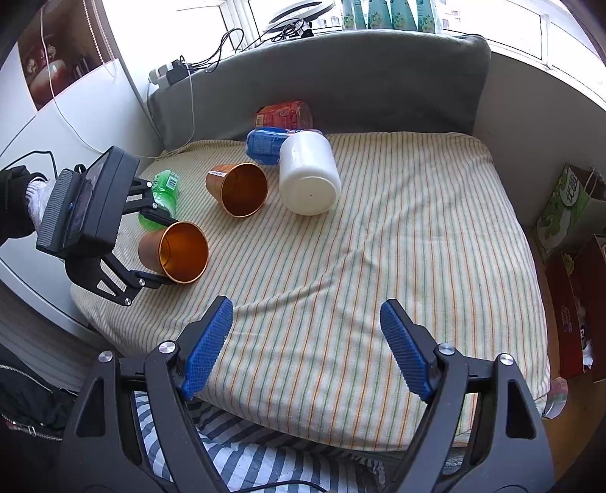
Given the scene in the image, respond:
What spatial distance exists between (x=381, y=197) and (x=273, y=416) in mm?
262

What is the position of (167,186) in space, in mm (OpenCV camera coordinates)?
(-239, -93, 349)

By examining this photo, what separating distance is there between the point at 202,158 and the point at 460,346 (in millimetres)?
557

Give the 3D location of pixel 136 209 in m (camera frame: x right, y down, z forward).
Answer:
(-0.188, -0.033, 0.211)

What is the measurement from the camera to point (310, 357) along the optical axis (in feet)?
0.58

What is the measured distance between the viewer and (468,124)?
12.97 inches

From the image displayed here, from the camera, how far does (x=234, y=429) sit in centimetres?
18.2

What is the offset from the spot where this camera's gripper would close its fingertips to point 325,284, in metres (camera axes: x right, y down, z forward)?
(0.018, 0.005, 0.087)

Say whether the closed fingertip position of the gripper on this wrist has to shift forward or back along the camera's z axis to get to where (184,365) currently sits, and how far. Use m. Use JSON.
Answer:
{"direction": "back", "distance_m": 0.064}

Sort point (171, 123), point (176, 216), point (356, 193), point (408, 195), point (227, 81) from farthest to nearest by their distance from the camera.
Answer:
point (171, 123) → point (227, 81) → point (176, 216) → point (356, 193) → point (408, 195)

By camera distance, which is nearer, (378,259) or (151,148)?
(378,259)

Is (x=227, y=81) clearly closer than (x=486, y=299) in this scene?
No

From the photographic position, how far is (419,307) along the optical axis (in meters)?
0.18

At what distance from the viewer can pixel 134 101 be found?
48.0 centimetres

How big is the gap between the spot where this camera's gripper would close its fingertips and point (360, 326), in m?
0.08

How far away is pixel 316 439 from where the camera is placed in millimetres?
142

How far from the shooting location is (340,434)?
5.23 inches

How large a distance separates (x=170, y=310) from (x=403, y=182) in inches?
13.17

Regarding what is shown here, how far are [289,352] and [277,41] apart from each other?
0.53m

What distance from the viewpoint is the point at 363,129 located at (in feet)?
1.38

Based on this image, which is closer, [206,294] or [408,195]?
[206,294]

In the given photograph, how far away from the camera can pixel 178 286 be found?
25.7 cm

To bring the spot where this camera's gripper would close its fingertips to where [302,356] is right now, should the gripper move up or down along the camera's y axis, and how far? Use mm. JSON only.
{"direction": "down", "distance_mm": 61}

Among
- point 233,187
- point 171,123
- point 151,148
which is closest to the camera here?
point 233,187

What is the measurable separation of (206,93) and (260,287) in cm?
47.4

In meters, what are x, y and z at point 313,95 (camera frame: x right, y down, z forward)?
(0.017, -0.279, 0.391)

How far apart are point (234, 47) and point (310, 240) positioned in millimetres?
1220
